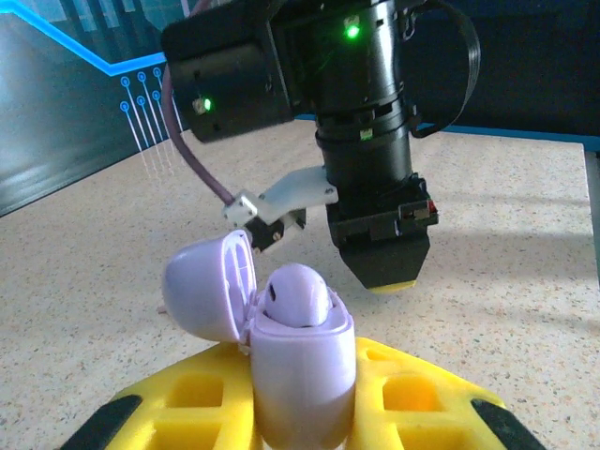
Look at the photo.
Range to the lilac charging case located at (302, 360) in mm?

around 60 millimeters

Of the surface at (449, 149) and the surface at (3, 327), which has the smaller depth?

the surface at (3, 327)

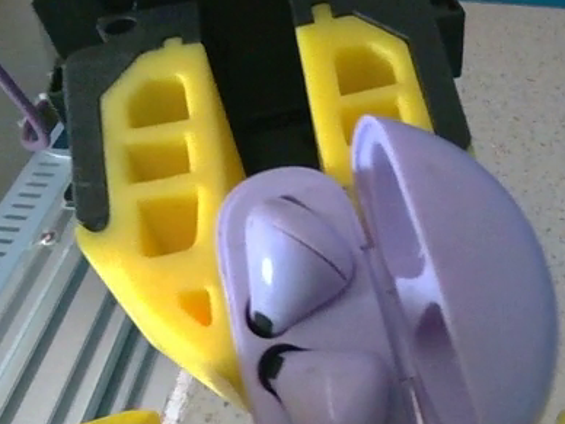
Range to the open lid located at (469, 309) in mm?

around 59 millimeters

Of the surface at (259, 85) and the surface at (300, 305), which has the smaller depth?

the surface at (300, 305)

